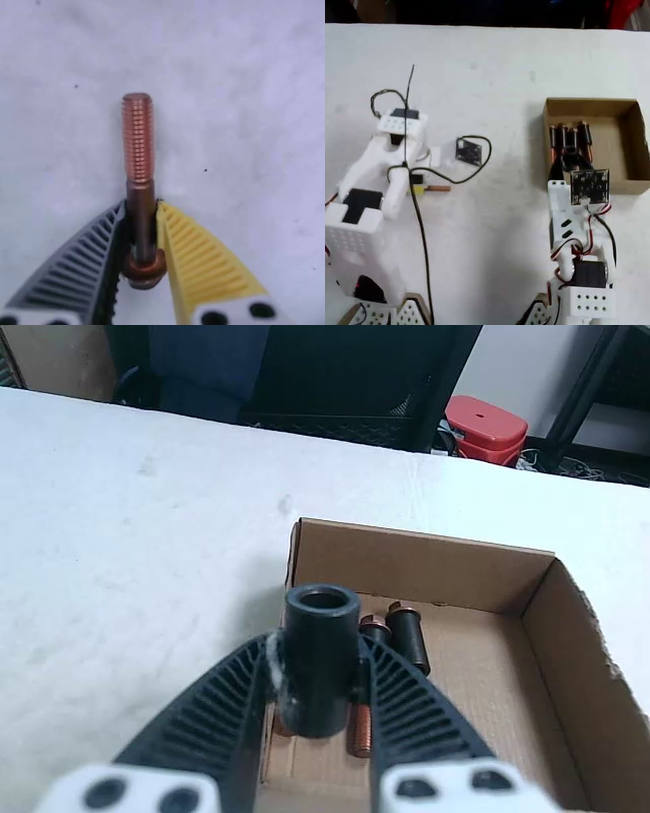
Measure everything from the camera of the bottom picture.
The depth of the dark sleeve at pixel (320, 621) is 11.2 centimeters.
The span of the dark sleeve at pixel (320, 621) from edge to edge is 2.5 centimeters.
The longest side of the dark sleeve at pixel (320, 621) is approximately 4.1 centimeters.
